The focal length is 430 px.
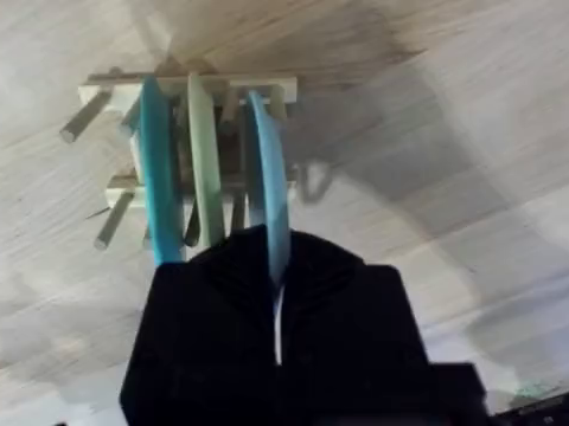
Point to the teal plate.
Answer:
[155, 166]

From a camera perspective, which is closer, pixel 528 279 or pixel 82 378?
pixel 528 279

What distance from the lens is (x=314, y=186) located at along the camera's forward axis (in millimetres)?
304

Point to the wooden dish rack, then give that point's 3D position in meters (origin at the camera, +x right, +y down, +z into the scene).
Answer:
(114, 86), at (-0.098, -0.073, 0.245)

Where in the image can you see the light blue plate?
[267, 178]

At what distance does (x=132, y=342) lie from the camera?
375mm

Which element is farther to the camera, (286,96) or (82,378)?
(82,378)

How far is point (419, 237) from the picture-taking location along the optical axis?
0.331 metres

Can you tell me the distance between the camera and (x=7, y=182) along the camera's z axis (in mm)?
291

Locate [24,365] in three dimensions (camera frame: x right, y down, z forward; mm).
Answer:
(-233, 136, 383)

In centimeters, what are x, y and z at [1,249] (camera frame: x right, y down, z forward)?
(-21.1, 2.7, 31.8)

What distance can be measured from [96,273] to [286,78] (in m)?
0.210

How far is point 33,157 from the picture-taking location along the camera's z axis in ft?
0.927

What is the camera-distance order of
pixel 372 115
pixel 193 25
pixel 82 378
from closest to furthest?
1. pixel 193 25
2. pixel 372 115
3. pixel 82 378

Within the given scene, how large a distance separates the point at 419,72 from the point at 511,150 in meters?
0.089

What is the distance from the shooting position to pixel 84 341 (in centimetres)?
37.1

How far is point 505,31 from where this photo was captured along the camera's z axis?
256 mm

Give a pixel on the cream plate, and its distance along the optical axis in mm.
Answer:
(199, 149), 202 mm

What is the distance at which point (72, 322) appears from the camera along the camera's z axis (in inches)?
14.14

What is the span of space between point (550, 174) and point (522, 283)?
100 millimetres

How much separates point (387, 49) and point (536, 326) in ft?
0.932
